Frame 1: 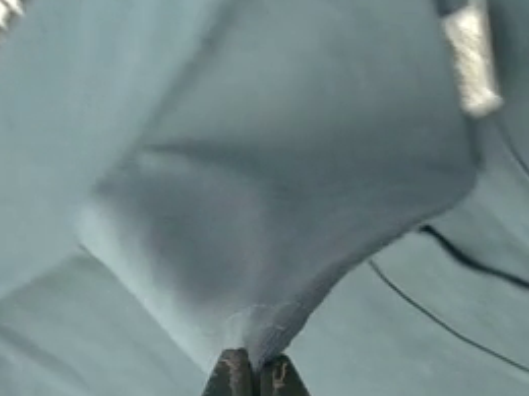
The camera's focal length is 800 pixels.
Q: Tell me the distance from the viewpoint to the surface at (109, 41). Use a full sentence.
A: The distance between the lens and the surface at (109, 41) is 33.2cm.
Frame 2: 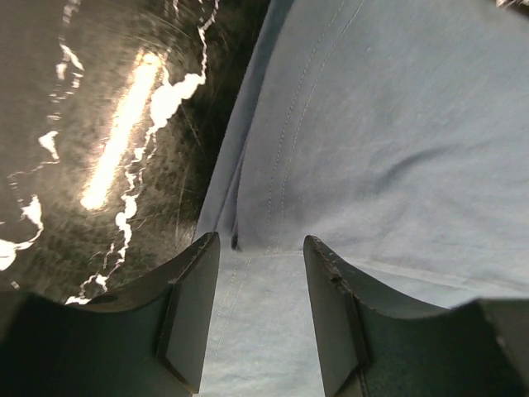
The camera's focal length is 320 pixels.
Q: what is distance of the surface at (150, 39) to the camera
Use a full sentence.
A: Along the camera's viewing axis, the surface at (150, 39) is 12.1cm out.
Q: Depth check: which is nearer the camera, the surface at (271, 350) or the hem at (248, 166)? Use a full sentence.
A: Between the surface at (271, 350) and the hem at (248, 166), the one closer to the camera is the hem at (248, 166).
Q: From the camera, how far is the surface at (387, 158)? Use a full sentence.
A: The distance between the lens and the surface at (387, 158) is 15.7cm.
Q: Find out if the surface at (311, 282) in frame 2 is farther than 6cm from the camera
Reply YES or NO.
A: YES
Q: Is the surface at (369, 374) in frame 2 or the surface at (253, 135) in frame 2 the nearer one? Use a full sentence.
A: The surface at (369, 374) in frame 2 and the surface at (253, 135) in frame 2 differ in depth, and the closer of them is the surface at (369, 374) in frame 2.
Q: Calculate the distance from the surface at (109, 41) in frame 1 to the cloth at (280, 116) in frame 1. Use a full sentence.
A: Going straight from the surface at (109, 41) in frame 1 to the cloth at (280, 116) in frame 1 covers 10.5cm.
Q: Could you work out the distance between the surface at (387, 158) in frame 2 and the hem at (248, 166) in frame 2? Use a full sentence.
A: The straight-line distance between the surface at (387, 158) in frame 2 and the hem at (248, 166) in frame 2 is 6.8cm.
